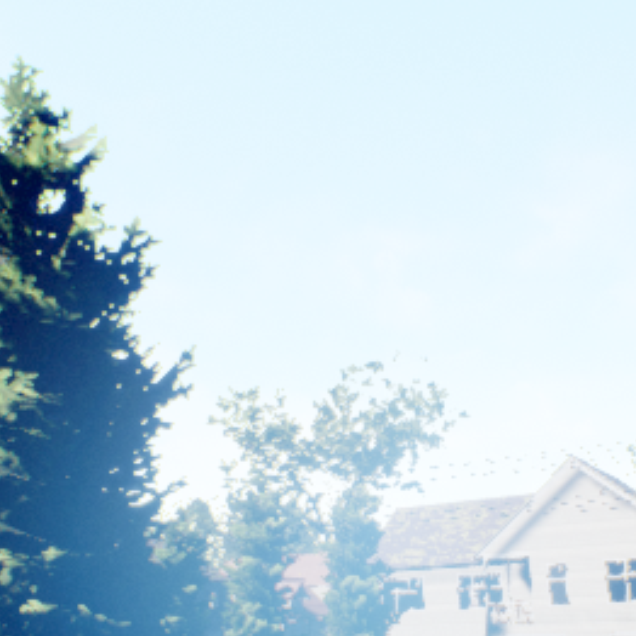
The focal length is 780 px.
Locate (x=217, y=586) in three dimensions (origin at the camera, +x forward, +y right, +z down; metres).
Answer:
(71.19, -9.42, 25.61)

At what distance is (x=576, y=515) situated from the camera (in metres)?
34.6

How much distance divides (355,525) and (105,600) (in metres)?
22.3

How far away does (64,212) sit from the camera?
54.3 ft

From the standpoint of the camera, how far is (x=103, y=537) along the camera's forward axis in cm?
1428

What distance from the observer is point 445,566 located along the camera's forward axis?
42.4 meters

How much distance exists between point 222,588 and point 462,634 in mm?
36052

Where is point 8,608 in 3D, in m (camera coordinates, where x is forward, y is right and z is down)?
(14.20, -5.62, 5.41)

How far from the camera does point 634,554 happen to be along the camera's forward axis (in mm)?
32457

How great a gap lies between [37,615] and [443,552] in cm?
3406

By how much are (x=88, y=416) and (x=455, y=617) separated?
3247 cm

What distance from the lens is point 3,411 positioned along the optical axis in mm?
14434

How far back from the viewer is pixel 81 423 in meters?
15.6

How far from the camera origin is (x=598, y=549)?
3349 centimetres

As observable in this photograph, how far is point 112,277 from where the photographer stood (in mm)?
16196

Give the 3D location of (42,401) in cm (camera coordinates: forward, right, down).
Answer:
(1459, -484, 167)

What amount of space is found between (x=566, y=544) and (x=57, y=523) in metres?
26.7
